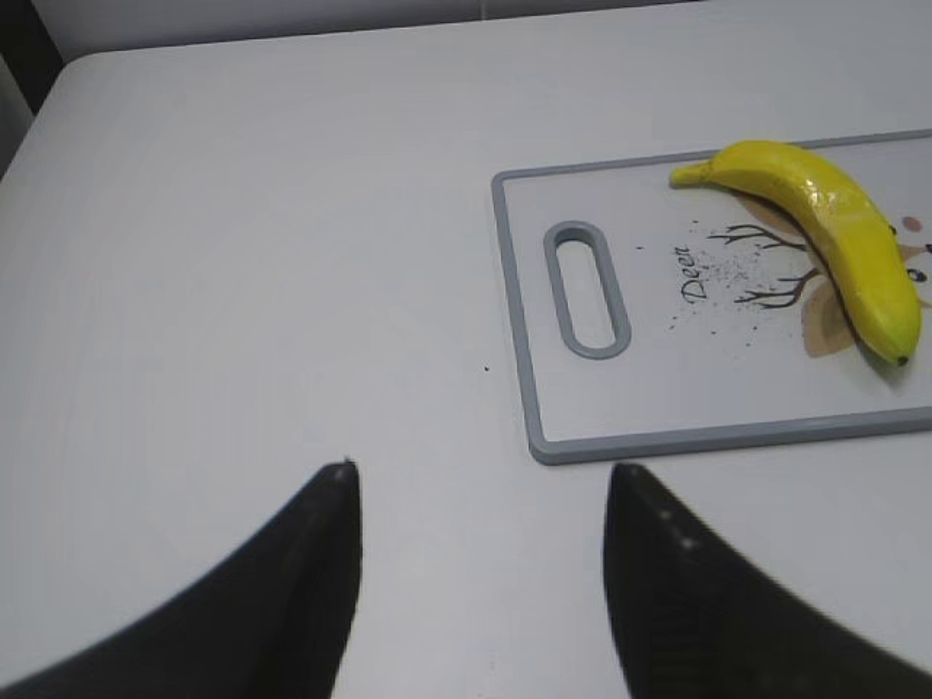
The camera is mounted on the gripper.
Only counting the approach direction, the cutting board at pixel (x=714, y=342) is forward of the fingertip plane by 27.3 centimeters.
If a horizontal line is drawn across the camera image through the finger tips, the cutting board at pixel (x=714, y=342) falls above it.
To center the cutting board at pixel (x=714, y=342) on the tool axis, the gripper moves 13.3 centimeters to the right and 7.6 centimeters down.
